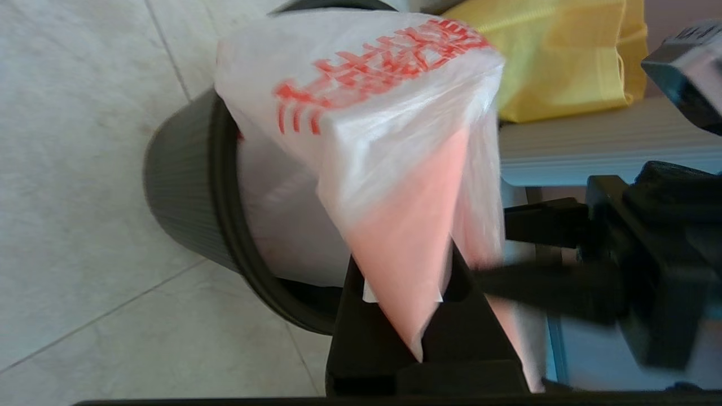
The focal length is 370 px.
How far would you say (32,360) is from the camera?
0.34 metres

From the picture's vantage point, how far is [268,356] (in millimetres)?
514

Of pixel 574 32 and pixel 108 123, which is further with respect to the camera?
pixel 574 32

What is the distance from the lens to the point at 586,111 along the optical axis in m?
0.56

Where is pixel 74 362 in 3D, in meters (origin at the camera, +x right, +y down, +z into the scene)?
(-0.281, 0.153, 0.363)

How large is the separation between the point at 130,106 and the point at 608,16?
23.20 inches

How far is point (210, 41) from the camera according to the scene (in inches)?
17.89

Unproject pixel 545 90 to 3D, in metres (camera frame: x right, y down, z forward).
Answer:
(0.300, -0.189, 0.587)

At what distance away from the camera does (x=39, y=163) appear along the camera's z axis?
344 millimetres

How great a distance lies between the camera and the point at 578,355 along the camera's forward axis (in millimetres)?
1109

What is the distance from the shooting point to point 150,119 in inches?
15.97

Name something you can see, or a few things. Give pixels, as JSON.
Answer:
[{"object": "black bin", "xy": [180, 186]}, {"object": "pink film", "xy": [406, 237]}]

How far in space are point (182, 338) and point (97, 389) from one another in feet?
0.29

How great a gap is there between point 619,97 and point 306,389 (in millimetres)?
627

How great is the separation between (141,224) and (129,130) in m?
0.10

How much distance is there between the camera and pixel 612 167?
522mm

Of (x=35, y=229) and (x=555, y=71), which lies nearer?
(x=35, y=229)
